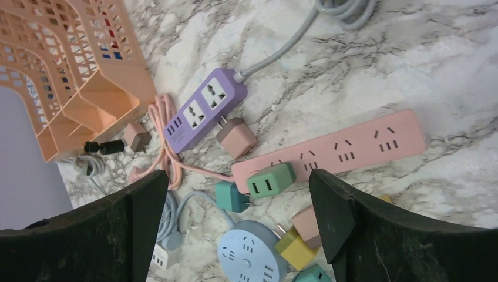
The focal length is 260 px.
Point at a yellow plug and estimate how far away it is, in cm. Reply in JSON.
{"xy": [291, 247], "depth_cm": 33.0}
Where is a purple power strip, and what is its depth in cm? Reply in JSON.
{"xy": [220, 93], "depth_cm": 34.3}
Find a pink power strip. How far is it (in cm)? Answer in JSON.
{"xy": [384, 140], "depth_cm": 25.0}
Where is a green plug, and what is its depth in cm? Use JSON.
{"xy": [273, 178], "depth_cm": 27.0}
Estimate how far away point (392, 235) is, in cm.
6.6
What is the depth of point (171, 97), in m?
0.438
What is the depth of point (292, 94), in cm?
32.1
